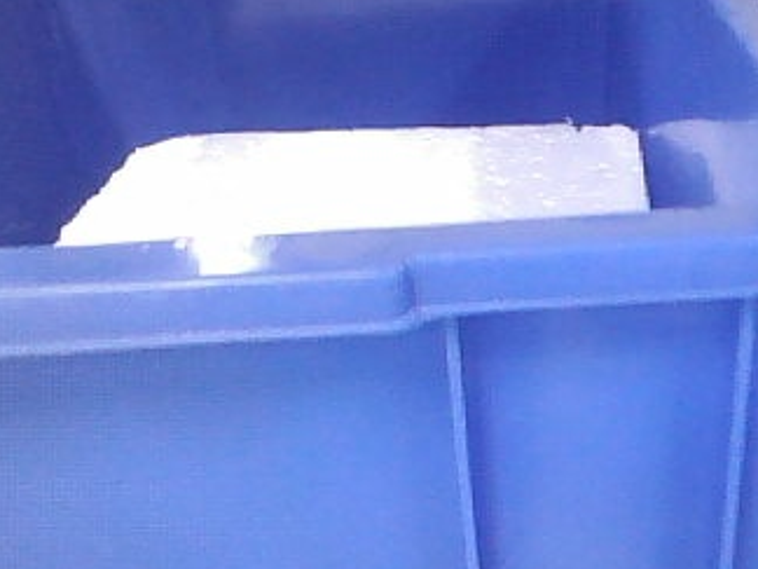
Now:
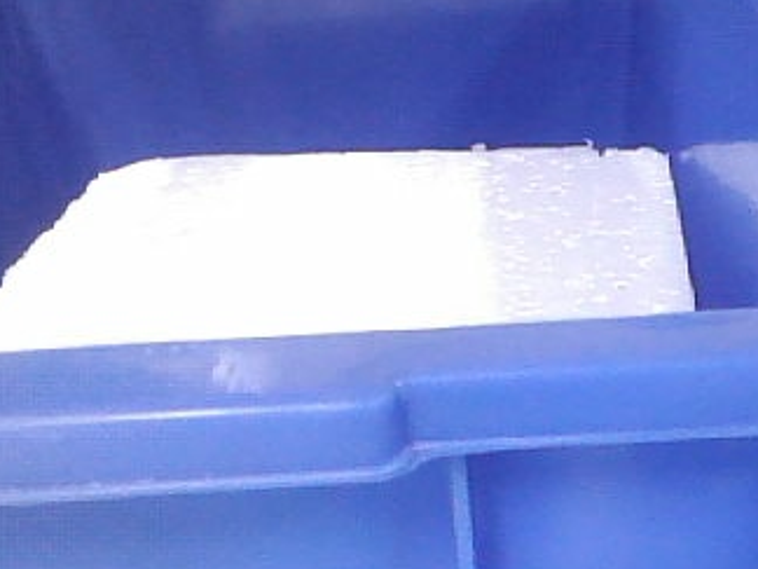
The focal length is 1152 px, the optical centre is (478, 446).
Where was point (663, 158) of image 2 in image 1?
[633, 133]
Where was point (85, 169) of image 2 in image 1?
[120, 148]
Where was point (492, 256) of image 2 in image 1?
[482, 215]
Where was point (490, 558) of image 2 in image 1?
[476, 412]
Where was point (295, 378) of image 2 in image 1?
[332, 253]
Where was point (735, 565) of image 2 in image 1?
[667, 421]
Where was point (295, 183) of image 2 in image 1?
[308, 157]
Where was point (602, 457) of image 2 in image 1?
[560, 328]
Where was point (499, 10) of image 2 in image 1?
[489, 6]
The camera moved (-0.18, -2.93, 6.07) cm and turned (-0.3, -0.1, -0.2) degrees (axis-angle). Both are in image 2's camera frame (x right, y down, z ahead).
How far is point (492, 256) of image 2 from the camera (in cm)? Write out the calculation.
In image 1: (482, 215)
Lens distortion: small
Without the rotation = (482, 215) rotated by (0.3, 0.1, 0.2) degrees = (485, 209)
Parallax in y = 209 - 256 = -47 px
Pixels from centre = 209 - 446 = -237 px
Depth = (focal length · move down - pixels from centre · move ahead) / parallax = (1152 · (-2.93) - (-237) · 6.07) / (-47) = (-3375.36 - (-1438.59)) / (-47) = -1936.77 / (-47) = 41.2 cm
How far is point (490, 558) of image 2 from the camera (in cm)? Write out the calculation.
In image 1: (476, 412)
Lens distortion: small
Without the rotation = (476, 412) rotated by (0.3, 0.1, 0.2) degrees = (478, 406)
Parallax in y = 406 - 558 = -152 px
Pixels from centre = 406 - 446 = -40 px
Depth = (focal length · move down - pixels from centre · move ahead) / parallax = (1152 · (-2.93) - (-40) · 6.07) / (-152) = (-3375.36 - (-242.8)) / (-152) = -3132.56 / (-152) = 20.6 cm
